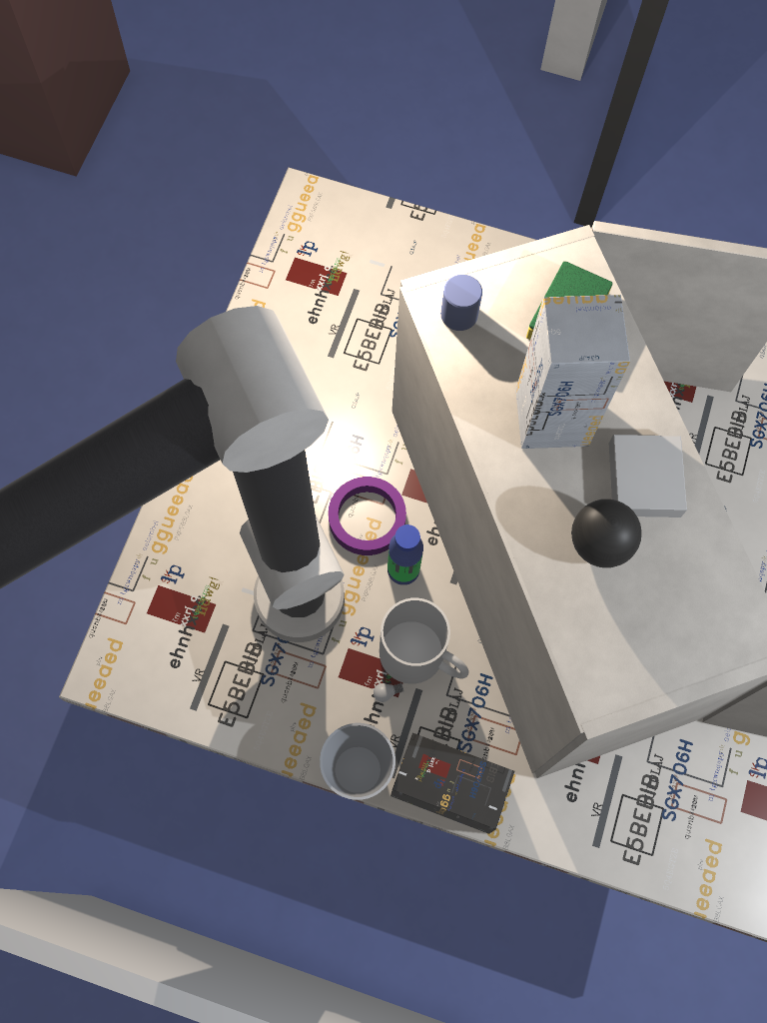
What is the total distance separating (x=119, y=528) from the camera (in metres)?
2.158

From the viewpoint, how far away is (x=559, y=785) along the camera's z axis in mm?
1375

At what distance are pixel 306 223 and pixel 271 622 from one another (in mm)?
611

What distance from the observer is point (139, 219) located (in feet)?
7.858

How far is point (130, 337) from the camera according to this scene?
2.299 metres

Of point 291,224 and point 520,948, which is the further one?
point 520,948

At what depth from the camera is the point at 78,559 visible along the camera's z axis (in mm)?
2135

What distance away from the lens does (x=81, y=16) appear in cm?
222.6

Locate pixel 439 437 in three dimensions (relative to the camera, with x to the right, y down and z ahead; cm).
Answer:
(6.5, -8.5, 128.2)

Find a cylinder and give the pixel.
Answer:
(460, 302)

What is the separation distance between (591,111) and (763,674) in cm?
177.1

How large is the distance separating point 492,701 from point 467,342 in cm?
46.6

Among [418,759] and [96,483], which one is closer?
[96,483]

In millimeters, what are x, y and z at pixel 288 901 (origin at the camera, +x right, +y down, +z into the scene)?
(-165, 673, 1934)

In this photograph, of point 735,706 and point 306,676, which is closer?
point 735,706

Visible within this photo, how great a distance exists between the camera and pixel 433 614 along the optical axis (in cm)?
137.0

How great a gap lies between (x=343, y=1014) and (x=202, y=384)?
0.895 m

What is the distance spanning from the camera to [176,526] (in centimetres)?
147.8
